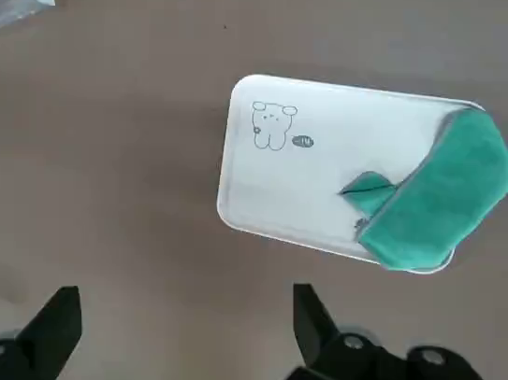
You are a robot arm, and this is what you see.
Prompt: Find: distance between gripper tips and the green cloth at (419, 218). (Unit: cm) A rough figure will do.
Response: 38 cm

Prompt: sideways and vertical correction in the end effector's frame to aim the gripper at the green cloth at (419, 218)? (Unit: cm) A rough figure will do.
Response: right 26 cm, down 5 cm

